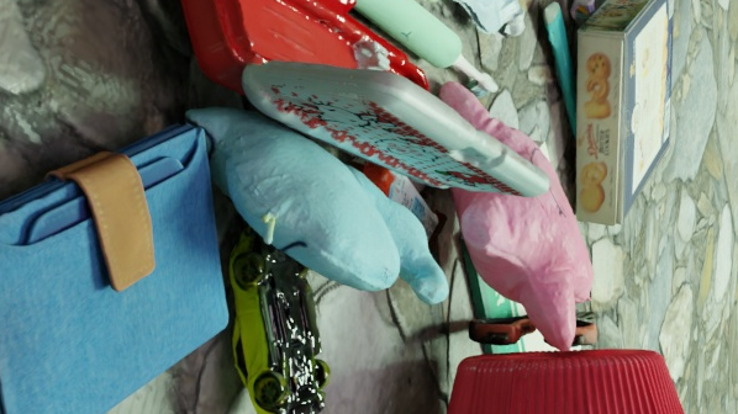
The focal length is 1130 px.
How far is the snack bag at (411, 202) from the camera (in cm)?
68.5
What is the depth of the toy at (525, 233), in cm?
76.5
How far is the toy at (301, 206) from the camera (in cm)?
55.8
